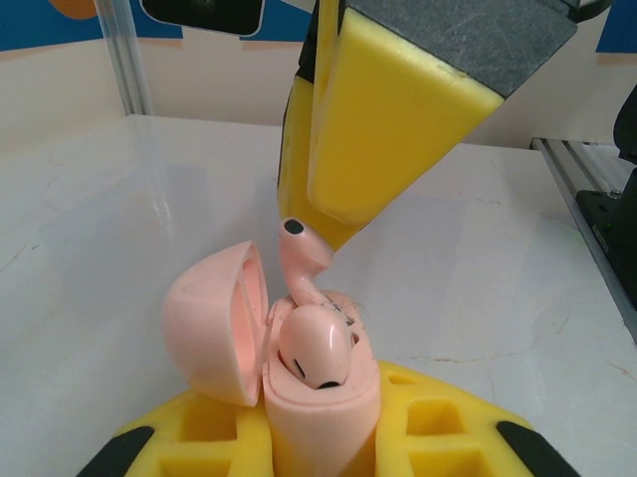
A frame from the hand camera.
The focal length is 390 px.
[request] Estimate how far the surface at x=544, y=416 lies from the surface at x=377, y=134 in the physical scene. (in meters)
[reply] approximately 0.208 m
[request] Estimate how far the surface at x=413, y=311 lies from the surface at x=531, y=337 in the physical scene. (in meters)
[reply] approximately 0.079 m
[request] Estimate how far the surface at x=252, y=231 lies from the surface at x=542, y=201 in the physical scene. (in meters)
[reply] approximately 0.315 m
[request] Need the farther of the surface at x=531, y=337 and the surface at x=542, y=201 from the camera.
[reply] the surface at x=542, y=201
